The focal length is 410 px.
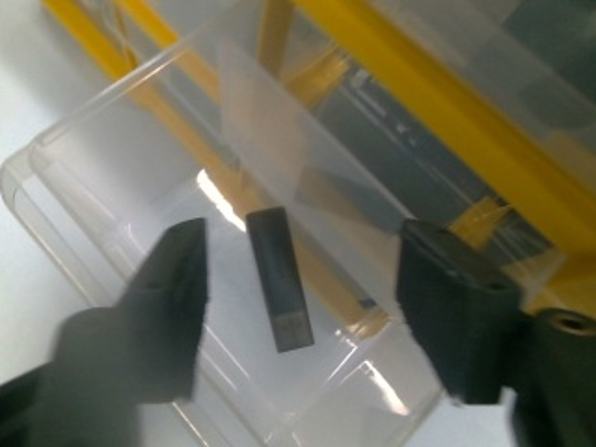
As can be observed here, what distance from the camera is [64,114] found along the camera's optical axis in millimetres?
309

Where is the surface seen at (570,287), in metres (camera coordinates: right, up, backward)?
(0.068, -0.016, -0.106)

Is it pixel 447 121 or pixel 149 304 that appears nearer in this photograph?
pixel 149 304

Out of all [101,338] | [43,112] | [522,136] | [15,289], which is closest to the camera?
[101,338]

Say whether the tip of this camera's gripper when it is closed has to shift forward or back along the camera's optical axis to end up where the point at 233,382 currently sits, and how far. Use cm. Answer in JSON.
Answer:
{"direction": "forward", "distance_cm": 16.0}

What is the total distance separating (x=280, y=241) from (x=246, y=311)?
12.9cm

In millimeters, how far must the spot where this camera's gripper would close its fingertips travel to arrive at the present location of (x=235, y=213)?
199

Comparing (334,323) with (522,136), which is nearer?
(522,136)

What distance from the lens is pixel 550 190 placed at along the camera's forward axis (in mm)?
101

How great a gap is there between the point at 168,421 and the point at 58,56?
30.0cm

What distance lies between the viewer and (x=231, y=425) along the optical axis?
265mm

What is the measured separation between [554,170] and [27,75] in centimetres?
36.9

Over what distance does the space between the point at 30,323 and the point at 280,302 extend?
0.20 meters

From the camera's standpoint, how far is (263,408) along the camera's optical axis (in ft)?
0.89

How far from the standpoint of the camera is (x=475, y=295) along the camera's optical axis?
74mm

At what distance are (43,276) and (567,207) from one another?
299 millimetres

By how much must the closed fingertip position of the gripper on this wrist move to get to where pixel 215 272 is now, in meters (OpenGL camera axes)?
(-0.061, -0.030, -0.179)

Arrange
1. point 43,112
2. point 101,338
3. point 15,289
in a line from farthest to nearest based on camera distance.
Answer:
point 43,112 → point 15,289 → point 101,338

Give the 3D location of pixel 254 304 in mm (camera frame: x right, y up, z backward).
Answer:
(-32, -58, -290)

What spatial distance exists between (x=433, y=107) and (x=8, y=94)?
33.9 cm

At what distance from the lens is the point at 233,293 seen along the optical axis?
0.952 ft

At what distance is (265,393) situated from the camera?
0.27m

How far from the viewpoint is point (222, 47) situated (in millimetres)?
129

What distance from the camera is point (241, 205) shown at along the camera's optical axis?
30.2cm

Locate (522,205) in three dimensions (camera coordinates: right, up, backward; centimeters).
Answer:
(5.8, 0.5, -10.9)

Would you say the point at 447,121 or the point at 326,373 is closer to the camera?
the point at 447,121

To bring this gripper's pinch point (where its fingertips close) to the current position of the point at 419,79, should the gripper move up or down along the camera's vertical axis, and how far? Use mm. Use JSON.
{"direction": "up", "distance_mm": 44}
